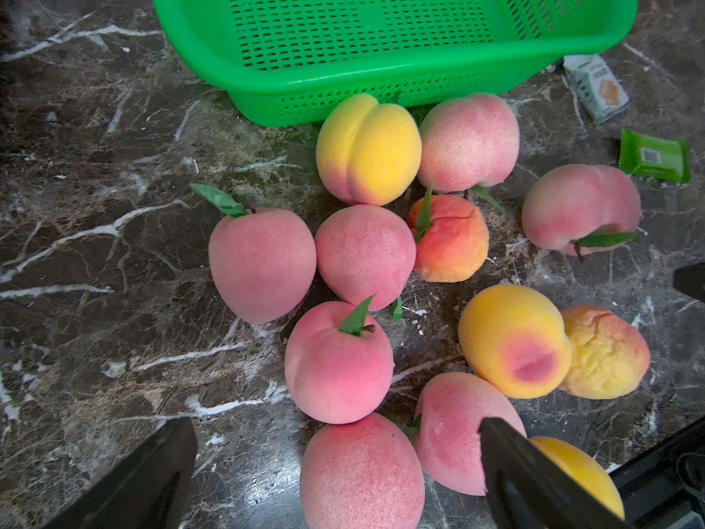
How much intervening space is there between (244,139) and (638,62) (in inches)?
19.61

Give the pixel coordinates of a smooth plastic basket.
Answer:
(376, 89)

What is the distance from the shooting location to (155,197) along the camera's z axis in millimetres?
240

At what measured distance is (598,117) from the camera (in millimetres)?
355

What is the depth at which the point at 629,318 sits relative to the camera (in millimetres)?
334

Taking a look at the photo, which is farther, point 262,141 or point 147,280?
point 262,141

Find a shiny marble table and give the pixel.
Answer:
[53, 321]

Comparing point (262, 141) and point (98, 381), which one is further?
point (262, 141)

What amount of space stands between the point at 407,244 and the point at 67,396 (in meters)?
0.270

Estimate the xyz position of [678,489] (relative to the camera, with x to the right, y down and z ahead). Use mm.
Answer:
(319, 207, 311)

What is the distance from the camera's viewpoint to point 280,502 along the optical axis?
23.0 cm

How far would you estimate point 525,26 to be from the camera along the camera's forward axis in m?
0.335

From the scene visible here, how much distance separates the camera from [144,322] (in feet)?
0.739

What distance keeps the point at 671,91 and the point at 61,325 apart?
70.0 cm

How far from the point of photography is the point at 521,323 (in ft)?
0.714

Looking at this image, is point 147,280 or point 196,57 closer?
point 196,57

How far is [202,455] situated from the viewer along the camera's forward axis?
222mm

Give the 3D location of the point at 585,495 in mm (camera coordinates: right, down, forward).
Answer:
(50, 46, 67)

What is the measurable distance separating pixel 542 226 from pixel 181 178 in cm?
32.6
